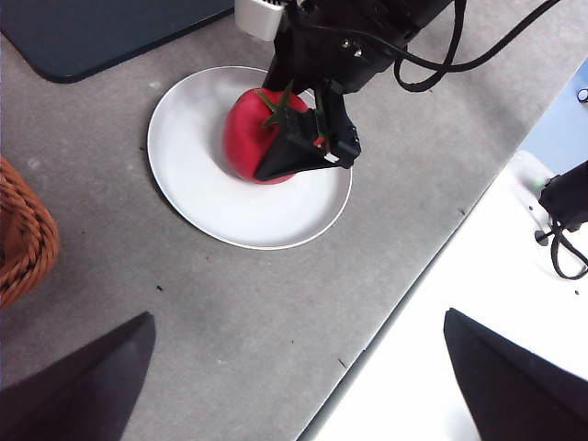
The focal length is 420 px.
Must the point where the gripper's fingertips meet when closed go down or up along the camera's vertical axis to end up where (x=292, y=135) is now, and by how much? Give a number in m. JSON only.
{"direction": "up", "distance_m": 0.091}

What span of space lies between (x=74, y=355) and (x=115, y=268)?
23.6 cm

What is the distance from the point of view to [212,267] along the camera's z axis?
34.0 centimetres

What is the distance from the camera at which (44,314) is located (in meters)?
0.29

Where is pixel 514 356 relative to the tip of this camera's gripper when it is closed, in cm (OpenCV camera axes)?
(4.6, 0.0, -3.2)

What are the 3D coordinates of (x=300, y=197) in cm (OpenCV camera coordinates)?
(0.0, -2.2, 39.1)

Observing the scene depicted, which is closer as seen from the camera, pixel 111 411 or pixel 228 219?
pixel 111 411

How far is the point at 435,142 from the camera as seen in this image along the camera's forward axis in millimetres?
486

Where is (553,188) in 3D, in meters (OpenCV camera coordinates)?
(0.298, -0.038, 0.495)

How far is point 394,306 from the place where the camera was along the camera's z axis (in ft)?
1.26

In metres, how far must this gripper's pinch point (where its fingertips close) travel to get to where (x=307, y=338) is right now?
0.23

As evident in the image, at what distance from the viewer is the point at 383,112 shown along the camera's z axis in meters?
0.48

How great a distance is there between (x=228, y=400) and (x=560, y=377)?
26.8cm

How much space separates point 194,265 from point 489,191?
0.34m

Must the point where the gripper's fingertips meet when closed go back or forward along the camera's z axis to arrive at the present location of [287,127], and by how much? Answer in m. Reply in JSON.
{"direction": "forward", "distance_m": 0.175}

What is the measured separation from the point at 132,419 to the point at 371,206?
0.27 meters

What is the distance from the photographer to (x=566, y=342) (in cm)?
43.8

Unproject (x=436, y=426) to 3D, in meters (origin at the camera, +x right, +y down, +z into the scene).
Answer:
(0.114, 0.173, 0.353)

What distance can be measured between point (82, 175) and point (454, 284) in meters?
0.35

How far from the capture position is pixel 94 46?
1.223 feet

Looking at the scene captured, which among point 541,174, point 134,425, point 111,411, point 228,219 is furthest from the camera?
point 541,174

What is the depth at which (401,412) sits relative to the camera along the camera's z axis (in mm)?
347

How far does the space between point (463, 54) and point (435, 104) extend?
0.12 m

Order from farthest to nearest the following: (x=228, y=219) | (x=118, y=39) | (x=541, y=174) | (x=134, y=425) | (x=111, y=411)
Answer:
1. (x=541, y=174)
2. (x=118, y=39)
3. (x=228, y=219)
4. (x=134, y=425)
5. (x=111, y=411)

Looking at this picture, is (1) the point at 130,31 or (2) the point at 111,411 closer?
(2) the point at 111,411

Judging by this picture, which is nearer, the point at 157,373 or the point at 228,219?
the point at 157,373

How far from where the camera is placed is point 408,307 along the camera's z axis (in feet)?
1.27
